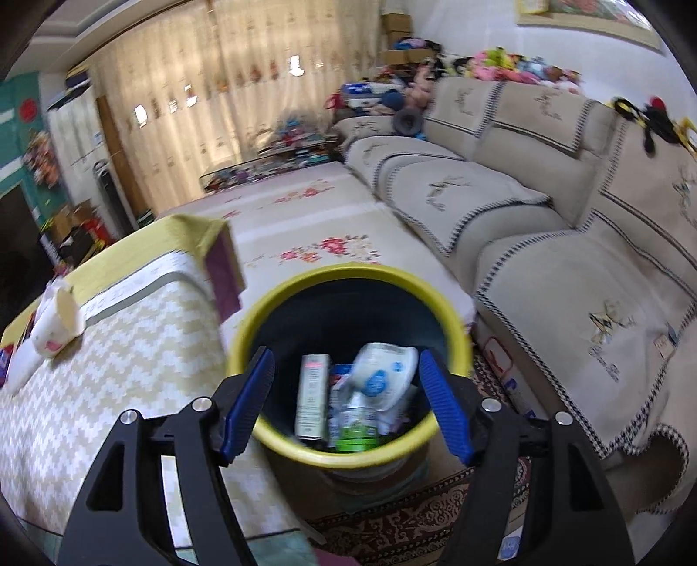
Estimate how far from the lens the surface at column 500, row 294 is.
63 centimetres.
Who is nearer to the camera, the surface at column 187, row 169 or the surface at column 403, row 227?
The surface at column 403, row 227.
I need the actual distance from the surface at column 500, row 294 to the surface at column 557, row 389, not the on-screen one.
30 centimetres.
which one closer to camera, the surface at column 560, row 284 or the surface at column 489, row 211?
The surface at column 560, row 284.
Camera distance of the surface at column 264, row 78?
189 centimetres.
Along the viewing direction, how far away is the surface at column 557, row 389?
44 centimetres.
